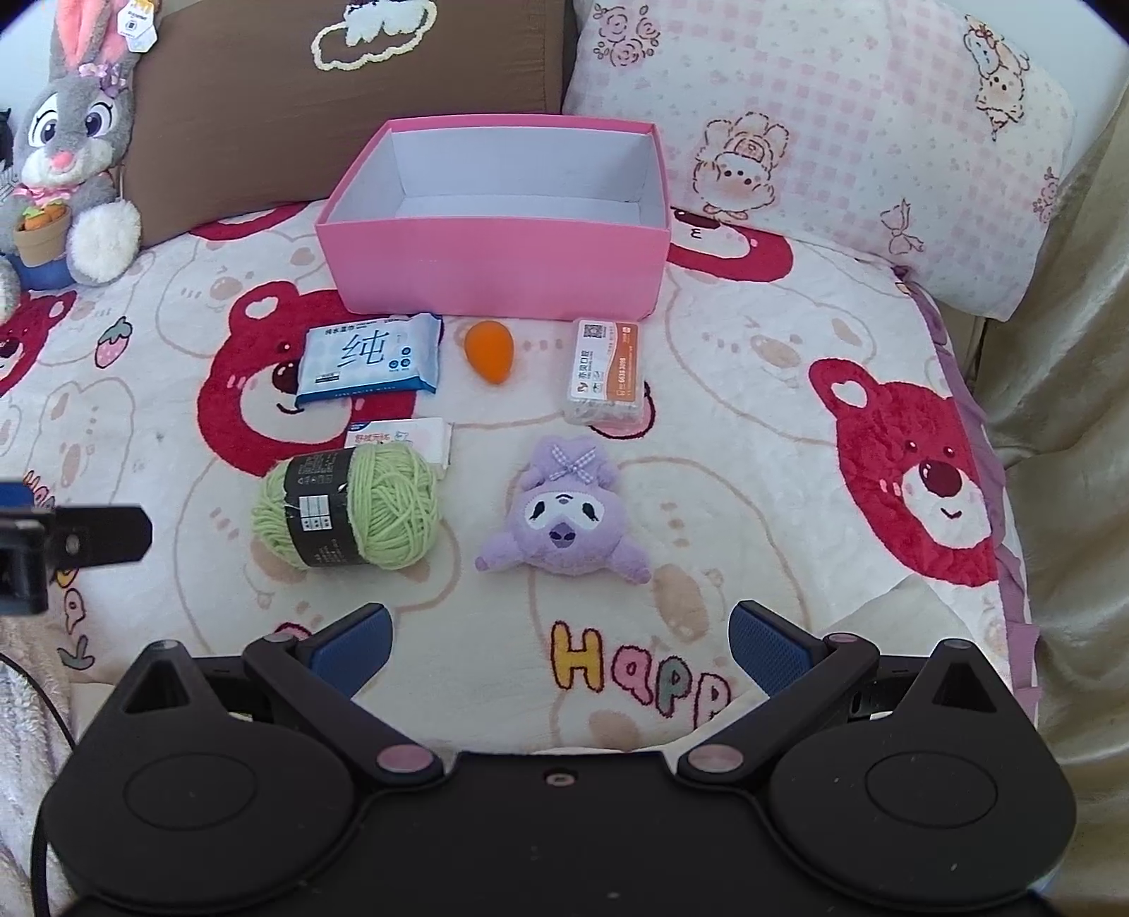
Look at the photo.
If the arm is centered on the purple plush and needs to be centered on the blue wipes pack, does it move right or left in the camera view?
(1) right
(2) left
(2) left
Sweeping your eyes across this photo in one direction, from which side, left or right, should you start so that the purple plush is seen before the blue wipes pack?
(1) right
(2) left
(1) right
